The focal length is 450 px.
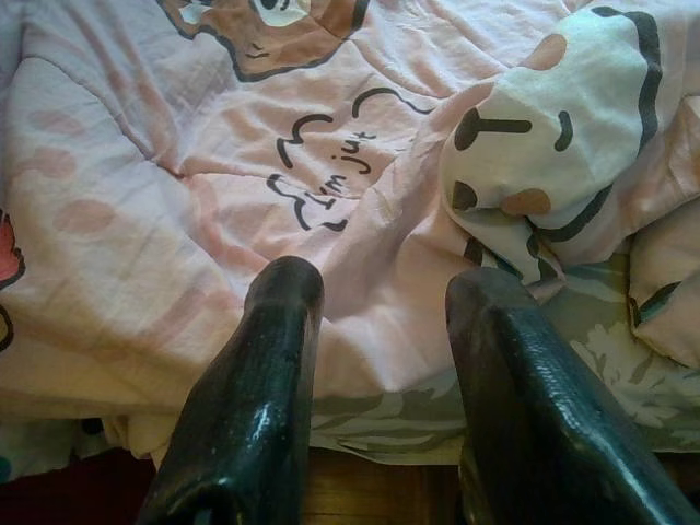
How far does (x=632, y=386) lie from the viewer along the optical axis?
10.32 inches

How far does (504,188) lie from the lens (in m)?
0.193

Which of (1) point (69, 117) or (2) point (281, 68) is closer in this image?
(1) point (69, 117)

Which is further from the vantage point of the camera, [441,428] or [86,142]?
[441,428]

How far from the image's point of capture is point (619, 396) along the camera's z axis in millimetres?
266

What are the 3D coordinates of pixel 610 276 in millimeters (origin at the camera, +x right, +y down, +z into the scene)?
(150, 7, 250)

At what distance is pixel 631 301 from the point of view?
245 millimetres

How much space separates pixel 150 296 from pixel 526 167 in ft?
0.564

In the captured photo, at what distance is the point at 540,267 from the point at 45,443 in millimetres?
296

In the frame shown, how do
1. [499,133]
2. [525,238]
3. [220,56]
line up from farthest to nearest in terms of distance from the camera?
[220,56], [525,238], [499,133]

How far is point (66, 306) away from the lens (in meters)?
0.185

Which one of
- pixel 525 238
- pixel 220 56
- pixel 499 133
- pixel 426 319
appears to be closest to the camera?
pixel 499 133

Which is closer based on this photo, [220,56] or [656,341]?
[656,341]

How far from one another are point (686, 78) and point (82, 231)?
287mm

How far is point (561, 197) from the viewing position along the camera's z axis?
0.191m

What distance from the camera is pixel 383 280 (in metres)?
0.238

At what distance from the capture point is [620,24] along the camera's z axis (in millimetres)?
194

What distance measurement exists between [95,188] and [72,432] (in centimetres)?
16.1

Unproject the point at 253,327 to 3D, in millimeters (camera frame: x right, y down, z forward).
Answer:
(-16, 10, 71)

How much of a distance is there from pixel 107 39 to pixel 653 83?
0.306 meters

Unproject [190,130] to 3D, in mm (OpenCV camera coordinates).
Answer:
(-102, -86, 279)

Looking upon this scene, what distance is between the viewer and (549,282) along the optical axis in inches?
8.70

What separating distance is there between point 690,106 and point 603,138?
56 millimetres
